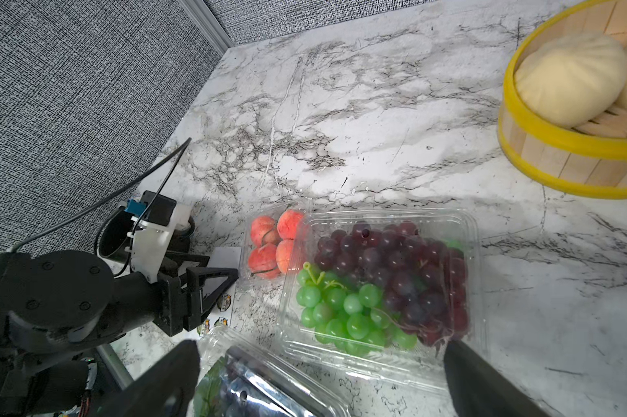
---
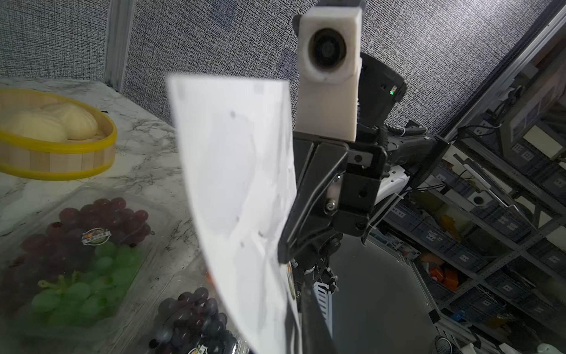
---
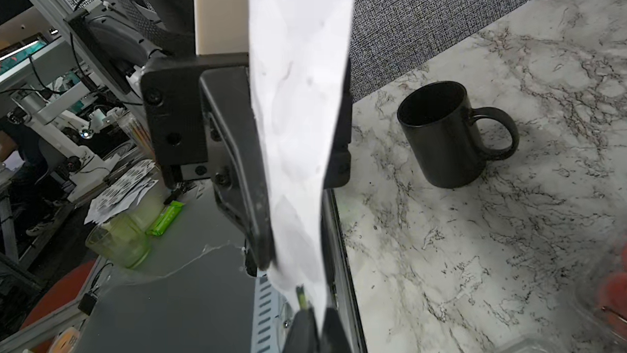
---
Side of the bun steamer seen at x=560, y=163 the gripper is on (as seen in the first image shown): left
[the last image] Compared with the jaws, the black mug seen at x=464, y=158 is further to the right in the image.
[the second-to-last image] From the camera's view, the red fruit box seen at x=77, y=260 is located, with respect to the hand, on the left.
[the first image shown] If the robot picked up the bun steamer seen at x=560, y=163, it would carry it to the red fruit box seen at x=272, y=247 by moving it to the left in the frame.
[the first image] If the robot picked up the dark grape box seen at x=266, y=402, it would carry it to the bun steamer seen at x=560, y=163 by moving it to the right in the frame.
